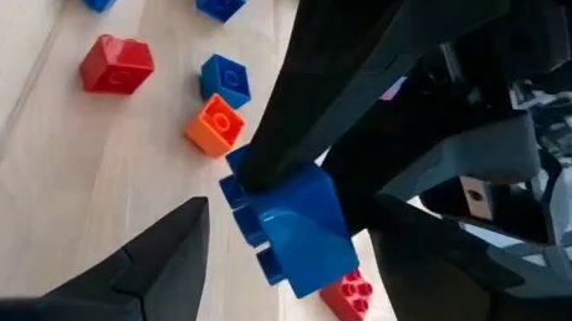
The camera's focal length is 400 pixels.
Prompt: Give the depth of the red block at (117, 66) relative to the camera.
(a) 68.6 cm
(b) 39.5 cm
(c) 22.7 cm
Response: (c) 22.7 cm

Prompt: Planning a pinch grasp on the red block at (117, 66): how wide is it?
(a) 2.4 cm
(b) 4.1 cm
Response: (b) 4.1 cm

